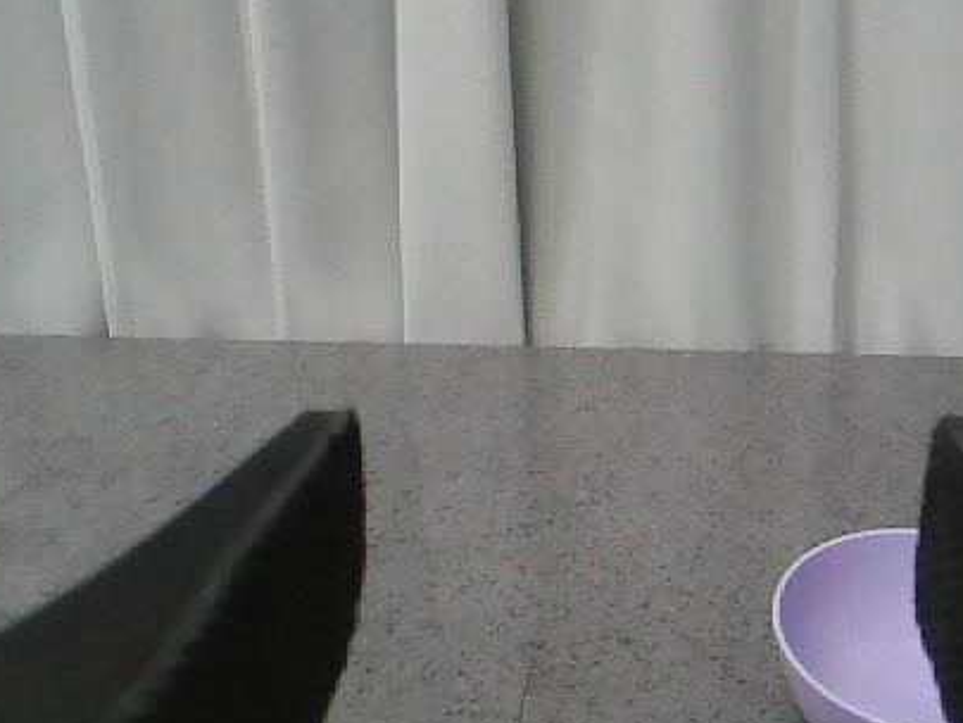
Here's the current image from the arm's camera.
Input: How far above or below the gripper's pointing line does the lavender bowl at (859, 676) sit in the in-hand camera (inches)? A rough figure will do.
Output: Just 12 inches down.
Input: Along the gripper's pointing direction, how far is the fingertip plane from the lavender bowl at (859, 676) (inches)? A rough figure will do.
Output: Approximately 12 inches.
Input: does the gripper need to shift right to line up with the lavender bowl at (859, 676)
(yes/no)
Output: yes
